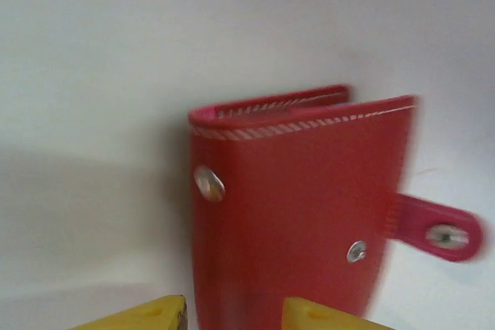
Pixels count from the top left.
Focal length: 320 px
In this photo, which edge of the wallet faces toward the silver snap button at column 211, row 187: left or right?
a. left
b. right
-> a
A point one quarter of the way from the silver snap button at column 211, row 187 toward the wallet lies on which side of the silver snap button at column 211, row 187, right or left?
a. left
b. right
-> b
